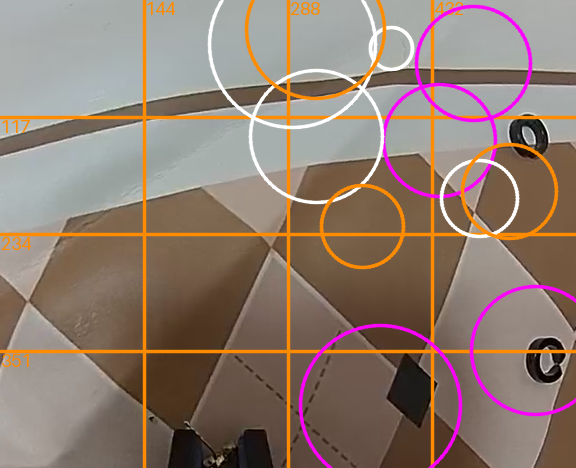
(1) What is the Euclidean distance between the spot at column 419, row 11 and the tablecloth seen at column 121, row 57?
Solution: Approximately 9.0cm
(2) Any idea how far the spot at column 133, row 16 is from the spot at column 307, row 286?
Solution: Approximately 8.6cm
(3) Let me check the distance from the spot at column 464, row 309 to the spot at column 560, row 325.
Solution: Approximately 3.6cm
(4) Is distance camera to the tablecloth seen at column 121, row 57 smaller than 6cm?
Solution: Nope
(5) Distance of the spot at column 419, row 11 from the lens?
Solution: Approximately 15.6cm
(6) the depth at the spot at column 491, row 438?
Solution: Approximately 13.8cm
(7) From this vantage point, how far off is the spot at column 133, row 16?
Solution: Approximately 13.6cm
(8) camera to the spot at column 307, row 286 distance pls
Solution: Approximately 13.3cm
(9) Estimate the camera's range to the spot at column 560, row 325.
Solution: Approximately 14.9cm
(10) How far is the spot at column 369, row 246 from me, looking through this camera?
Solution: Approximately 13.9cm
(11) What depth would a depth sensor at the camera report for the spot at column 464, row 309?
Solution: Approximately 14.2cm
